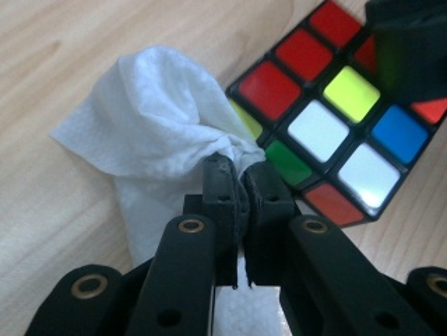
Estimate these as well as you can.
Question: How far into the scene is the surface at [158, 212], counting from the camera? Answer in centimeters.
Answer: 9.9

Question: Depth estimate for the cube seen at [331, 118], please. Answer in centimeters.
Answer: 9.2

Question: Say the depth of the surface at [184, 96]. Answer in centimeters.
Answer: 8.6

